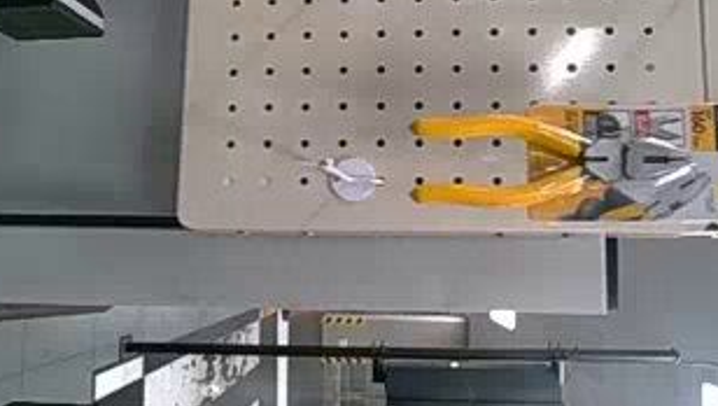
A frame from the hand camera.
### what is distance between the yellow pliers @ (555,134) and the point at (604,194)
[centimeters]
4.7

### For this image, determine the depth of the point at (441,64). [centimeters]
39.2

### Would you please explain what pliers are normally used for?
Pliers are normally used for gripping, bending or cutting things such as wire.

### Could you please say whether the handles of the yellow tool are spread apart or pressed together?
Spread apart

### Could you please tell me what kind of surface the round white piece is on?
The round white piece is on a pale board with rows of small holes.

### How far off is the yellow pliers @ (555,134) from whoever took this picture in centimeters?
29.2

